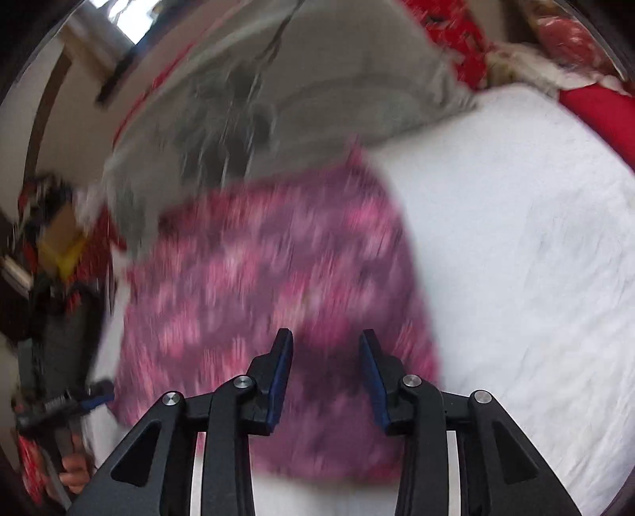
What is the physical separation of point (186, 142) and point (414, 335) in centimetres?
35.9

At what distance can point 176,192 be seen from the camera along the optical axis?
31.3cm

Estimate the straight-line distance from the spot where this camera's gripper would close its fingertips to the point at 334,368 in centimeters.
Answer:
2.6

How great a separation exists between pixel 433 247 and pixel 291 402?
14.1cm

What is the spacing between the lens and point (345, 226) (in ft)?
0.640

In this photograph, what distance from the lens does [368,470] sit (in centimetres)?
9.8

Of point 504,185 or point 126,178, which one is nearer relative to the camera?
point 504,185

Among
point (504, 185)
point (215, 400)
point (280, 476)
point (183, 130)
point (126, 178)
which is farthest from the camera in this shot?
point (126, 178)

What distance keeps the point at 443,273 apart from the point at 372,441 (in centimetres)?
11.1

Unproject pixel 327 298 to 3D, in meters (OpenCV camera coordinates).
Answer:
(0.004, 0.018, 0.164)

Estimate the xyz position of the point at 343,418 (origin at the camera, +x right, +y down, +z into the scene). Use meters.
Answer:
(0.013, 0.085, 0.122)

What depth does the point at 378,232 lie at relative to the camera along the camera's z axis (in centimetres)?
17.5

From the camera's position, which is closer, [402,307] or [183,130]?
[402,307]

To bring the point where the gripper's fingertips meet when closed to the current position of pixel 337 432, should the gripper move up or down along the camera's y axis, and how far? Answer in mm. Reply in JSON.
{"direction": "down", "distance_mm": 56}

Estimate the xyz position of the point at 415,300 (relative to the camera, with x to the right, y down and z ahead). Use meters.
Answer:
(0.058, 0.018, 0.141)

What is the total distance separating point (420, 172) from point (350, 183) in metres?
0.068

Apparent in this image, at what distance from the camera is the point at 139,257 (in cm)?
38.5

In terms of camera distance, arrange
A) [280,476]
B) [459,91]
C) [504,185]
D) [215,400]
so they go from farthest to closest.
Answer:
[459,91] → [504,185] → [280,476] → [215,400]

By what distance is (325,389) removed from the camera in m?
0.135

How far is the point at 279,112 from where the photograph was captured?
0.243 metres

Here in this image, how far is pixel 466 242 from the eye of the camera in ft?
0.478

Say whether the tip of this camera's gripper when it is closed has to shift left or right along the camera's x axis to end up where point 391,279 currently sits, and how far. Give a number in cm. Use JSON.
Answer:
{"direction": "right", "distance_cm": 4.4}

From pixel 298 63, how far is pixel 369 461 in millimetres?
361

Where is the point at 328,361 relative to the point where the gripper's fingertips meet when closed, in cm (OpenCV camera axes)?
(0.3, 1.9, 1.5)

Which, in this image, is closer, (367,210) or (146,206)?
(367,210)

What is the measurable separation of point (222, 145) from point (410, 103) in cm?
24.4

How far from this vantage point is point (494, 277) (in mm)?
124
